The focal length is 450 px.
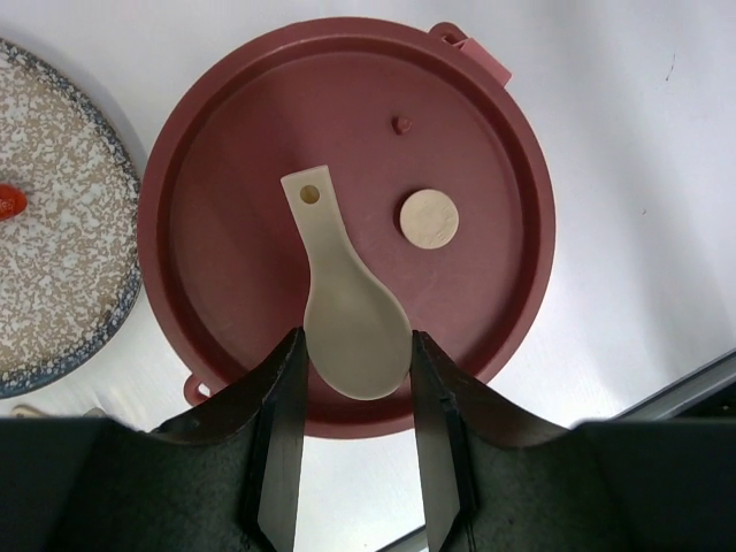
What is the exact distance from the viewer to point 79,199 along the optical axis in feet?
1.12

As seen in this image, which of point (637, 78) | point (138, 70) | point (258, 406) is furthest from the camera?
point (637, 78)

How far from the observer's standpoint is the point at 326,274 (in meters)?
0.15

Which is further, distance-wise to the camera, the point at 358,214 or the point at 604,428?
the point at 358,214

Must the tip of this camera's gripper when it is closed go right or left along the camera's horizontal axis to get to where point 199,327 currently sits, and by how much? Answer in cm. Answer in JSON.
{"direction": "left", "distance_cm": 5.8}

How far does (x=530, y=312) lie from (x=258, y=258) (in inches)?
4.06

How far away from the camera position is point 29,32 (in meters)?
0.32

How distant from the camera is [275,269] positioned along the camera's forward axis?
16.1cm

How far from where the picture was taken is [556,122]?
0.40 meters

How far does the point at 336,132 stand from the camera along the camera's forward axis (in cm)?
15.5

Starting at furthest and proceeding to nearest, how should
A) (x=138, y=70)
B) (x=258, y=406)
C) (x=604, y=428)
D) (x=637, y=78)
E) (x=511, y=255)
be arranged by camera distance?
(x=637, y=78) → (x=138, y=70) → (x=511, y=255) → (x=258, y=406) → (x=604, y=428)

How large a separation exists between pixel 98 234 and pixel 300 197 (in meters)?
0.28

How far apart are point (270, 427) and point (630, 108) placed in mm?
457

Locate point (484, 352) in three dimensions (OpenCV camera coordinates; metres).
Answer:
(0.045, 0.028, 0.174)

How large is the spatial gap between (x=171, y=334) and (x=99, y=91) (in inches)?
11.16

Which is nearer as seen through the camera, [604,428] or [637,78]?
[604,428]

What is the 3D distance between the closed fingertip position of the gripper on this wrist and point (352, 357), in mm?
8

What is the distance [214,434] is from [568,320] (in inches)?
17.03

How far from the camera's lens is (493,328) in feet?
0.57

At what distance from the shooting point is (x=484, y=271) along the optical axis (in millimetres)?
172

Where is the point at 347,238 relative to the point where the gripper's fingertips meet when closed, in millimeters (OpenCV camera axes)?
(-5, -33, 1)

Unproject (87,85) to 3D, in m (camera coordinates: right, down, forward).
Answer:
(-0.213, -0.147, 0.335)

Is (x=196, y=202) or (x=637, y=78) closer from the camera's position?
(x=196, y=202)

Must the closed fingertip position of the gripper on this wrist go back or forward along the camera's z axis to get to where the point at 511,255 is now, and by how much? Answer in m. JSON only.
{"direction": "forward", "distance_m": 0.023}

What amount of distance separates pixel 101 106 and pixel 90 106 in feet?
0.08

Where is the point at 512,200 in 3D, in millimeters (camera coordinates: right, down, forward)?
(54, -30, 168)

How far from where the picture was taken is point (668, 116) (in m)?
0.41
